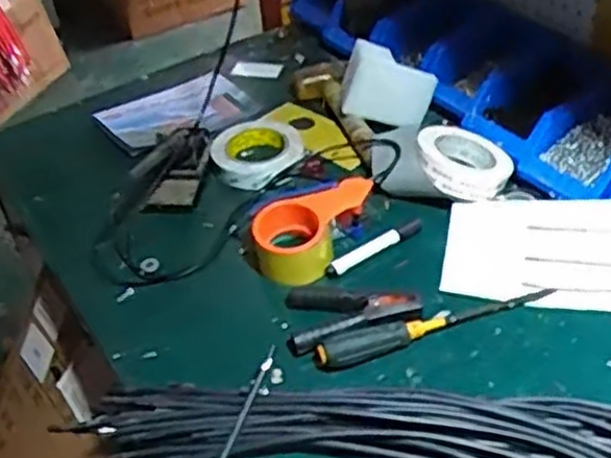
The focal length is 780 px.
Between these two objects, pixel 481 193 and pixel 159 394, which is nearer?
pixel 159 394

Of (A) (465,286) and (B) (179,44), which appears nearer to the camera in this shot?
(A) (465,286)

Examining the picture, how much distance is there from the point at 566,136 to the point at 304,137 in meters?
0.332

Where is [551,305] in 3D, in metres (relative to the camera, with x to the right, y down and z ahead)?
(0.257, 0.080, 0.805)

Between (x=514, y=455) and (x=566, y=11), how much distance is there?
2.085ft

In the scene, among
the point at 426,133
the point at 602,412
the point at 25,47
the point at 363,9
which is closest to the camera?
the point at 602,412

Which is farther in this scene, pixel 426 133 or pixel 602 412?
pixel 426 133

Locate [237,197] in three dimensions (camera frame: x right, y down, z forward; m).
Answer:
(-0.085, -0.039, 0.973)

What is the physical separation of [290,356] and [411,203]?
0.849ft

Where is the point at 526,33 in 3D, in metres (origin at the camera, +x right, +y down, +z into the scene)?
(0.304, -0.269, 1.065)

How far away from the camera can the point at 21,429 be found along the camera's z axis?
99.2 cm

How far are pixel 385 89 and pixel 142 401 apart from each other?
0.527 meters

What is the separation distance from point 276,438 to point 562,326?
31.0 centimetres

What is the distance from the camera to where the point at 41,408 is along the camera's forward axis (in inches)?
38.02

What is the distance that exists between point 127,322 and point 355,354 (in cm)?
26.1

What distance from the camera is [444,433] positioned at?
679 mm

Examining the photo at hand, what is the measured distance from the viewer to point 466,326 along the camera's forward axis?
781 millimetres

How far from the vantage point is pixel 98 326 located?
84.9 centimetres

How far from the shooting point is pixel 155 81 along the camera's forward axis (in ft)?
3.736

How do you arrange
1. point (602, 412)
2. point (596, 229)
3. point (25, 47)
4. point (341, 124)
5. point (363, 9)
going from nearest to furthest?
point (602, 412) < point (596, 229) < point (341, 124) < point (363, 9) < point (25, 47)

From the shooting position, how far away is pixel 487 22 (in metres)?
1.079

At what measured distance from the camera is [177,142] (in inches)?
37.84

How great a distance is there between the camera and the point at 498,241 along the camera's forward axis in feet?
2.856
